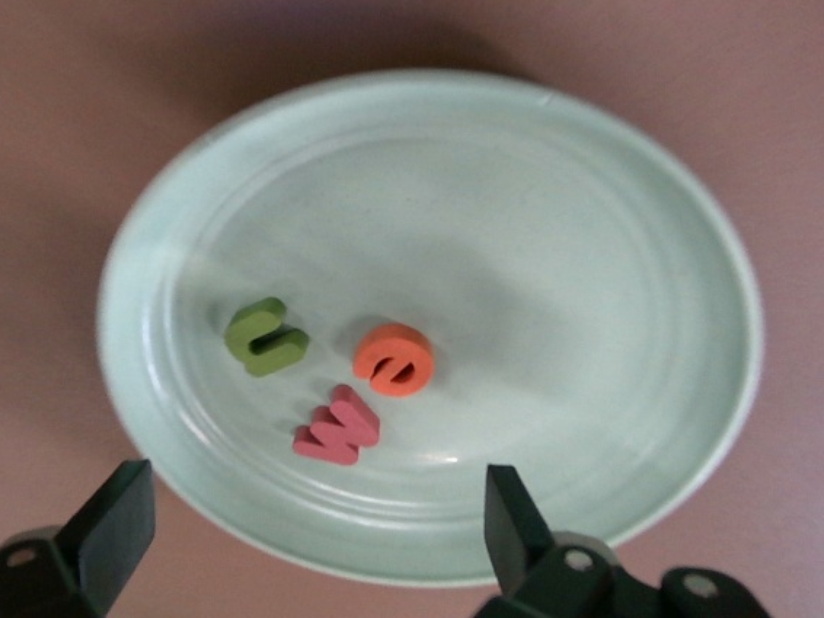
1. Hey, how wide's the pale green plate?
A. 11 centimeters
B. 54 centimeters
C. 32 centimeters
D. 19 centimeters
D
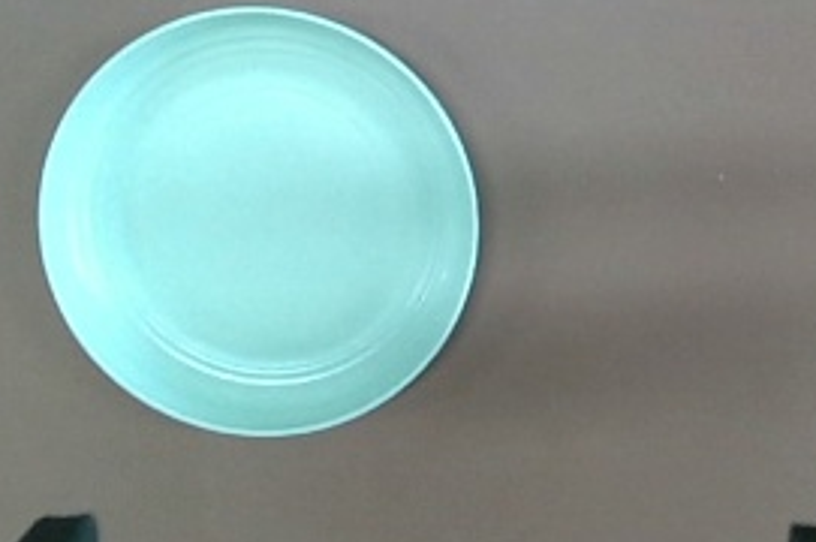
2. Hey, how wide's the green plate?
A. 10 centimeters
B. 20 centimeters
B
